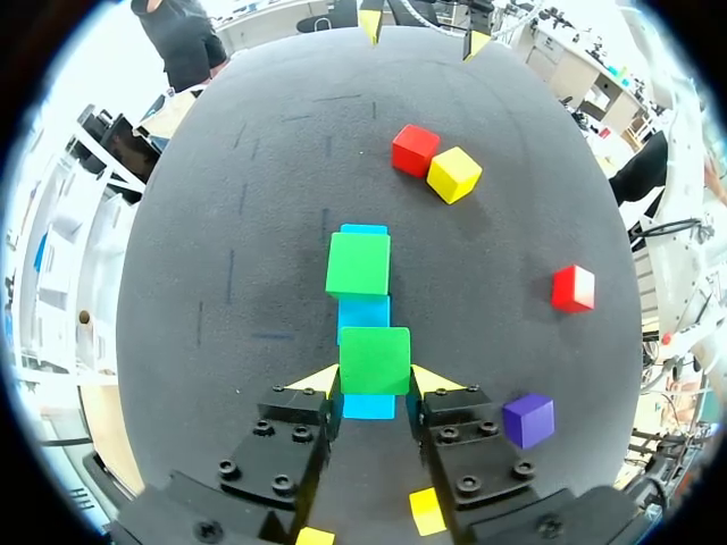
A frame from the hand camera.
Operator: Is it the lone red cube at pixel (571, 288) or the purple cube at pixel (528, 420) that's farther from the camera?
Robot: lone red cube
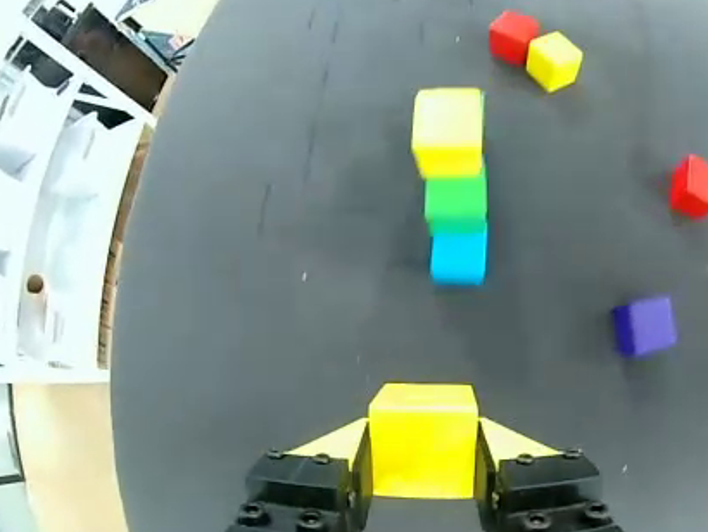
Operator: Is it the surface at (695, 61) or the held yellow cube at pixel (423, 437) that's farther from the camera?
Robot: surface at (695, 61)
